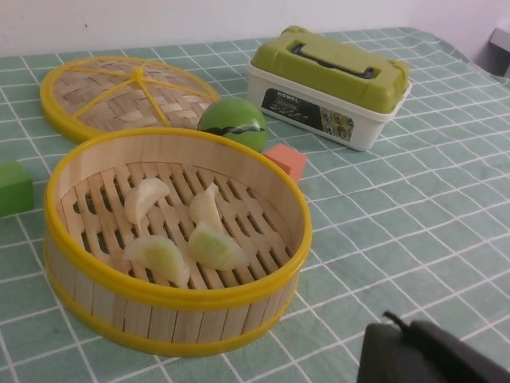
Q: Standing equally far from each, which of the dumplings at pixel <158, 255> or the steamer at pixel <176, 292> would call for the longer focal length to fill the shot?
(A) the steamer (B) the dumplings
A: B
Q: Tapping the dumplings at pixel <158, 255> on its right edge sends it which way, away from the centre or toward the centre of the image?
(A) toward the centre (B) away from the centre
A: B
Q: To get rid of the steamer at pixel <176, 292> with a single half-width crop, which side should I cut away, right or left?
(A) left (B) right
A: A
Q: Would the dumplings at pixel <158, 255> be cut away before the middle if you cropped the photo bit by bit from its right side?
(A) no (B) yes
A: A
